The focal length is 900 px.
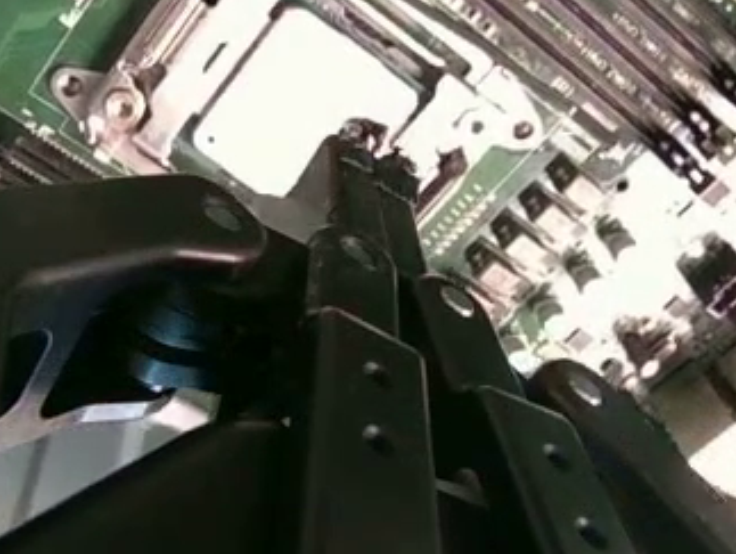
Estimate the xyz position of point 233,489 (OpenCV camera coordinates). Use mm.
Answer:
(-12, 19, 80)

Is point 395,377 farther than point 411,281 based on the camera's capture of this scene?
No

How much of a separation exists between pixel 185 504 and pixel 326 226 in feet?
0.200

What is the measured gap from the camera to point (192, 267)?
0.341 feet

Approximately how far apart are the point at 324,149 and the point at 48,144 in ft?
0.291

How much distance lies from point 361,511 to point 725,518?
2.07 inches

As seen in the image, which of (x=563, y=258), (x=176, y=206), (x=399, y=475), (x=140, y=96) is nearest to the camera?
(x=399, y=475)

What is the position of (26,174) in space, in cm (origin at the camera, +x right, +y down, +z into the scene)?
(-8.4, -2.5, 21.4)

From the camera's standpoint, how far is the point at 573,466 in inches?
3.76

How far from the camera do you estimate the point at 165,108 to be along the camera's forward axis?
20.3 centimetres

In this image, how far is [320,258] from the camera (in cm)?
11.7

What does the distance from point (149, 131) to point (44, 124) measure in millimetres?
27

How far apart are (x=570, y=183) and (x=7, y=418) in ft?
0.546

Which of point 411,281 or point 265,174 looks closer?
point 411,281

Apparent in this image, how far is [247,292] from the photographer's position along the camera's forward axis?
11.0cm

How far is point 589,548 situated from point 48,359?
2.24 inches

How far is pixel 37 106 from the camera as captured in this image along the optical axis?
20.8 centimetres

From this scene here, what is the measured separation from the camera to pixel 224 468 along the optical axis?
0.081 m

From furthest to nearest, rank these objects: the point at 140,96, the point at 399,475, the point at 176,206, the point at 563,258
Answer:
the point at 563,258 > the point at 140,96 > the point at 176,206 > the point at 399,475

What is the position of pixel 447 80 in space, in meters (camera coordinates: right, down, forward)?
(0.018, -0.045, 0.208)

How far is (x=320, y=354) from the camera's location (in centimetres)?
9.2

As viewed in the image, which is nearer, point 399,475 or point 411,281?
point 399,475

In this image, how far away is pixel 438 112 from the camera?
212mm
